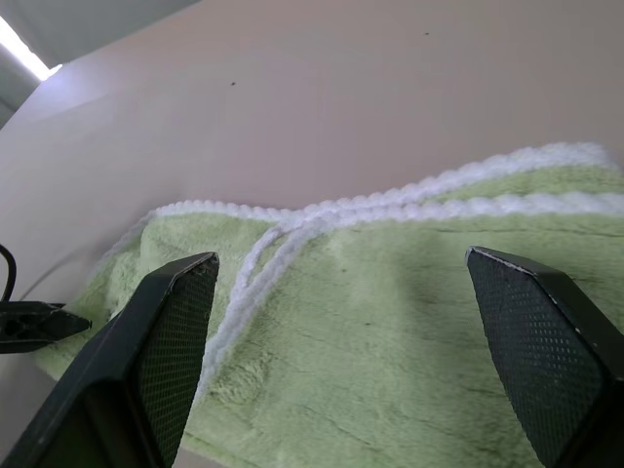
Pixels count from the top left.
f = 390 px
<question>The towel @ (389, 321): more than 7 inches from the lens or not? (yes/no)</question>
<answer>no</answer>
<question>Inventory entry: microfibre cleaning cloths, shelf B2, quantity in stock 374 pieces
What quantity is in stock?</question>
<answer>374 pieces</answer>
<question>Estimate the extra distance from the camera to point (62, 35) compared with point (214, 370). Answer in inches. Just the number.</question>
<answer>29.7</answer>
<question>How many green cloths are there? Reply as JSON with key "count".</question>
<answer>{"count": 1}</answer>
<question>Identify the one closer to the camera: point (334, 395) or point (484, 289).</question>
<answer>point (484, 289)</answer>
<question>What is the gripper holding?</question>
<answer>The gripper's jaws are open and don't appear to be holding anything.</answer>
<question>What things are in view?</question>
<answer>Green cloth with white edging, pale surface, black gripper fingers, a black object at the left edge</answer>
